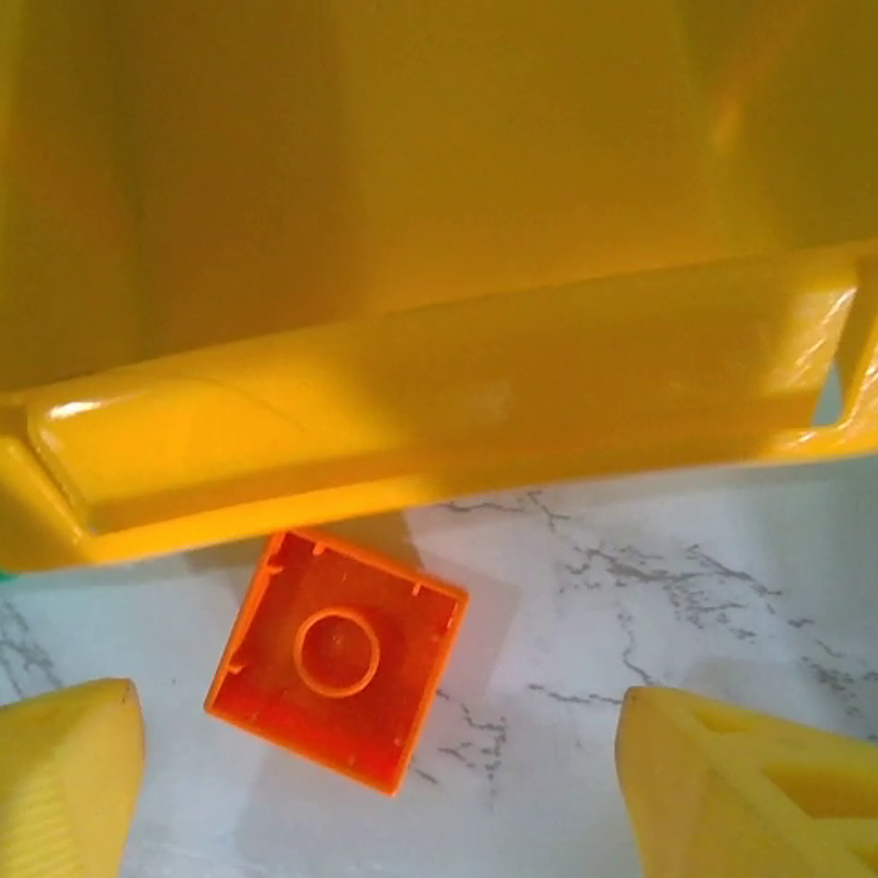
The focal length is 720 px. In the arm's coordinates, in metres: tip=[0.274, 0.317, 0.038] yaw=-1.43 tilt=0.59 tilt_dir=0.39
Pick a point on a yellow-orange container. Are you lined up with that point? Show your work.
Yellow-orange container: pixel (432, 403)
Where the gripper would land: (395, 701)
Error right in the image ≈ 0.009 m
Error up in the image ≈ 0.039 m
Image right, in the arm's axes = (cos(yaw), sin(yaw)) = (cos(-1.43), sin(-1.43)) = (0.140, -0.990)
Image up, in the arm's axes = (-sin(yaw), cos(yaw)) = (0.990, 0.140)
Move = error right × image right + error up × image up = 0.009 × (0.140, -0.990) + 0.039 × (0.990, 0.140) = (0.040, -0.003) m
Goal = tip + move = (0.274, 0.317) + (0.040, -0.003) = (0.314, 0.314) m
Length of the move = √(0.040² + (-0.003)²) = 0.040 m
Lined up (within 0.02 m)? 0.040 ≥ 0.02, so no
